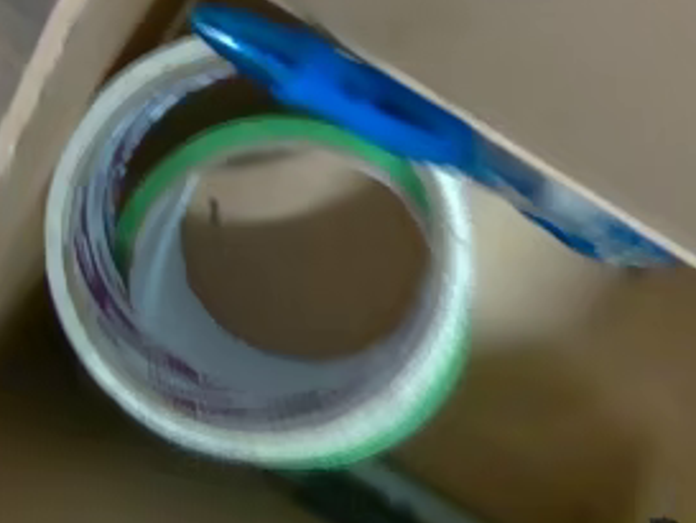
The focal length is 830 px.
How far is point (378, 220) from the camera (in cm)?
24.3
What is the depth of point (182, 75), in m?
0.166
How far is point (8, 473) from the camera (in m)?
0.202
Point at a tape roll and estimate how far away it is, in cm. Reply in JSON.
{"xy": [243, 404], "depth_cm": 19.4}
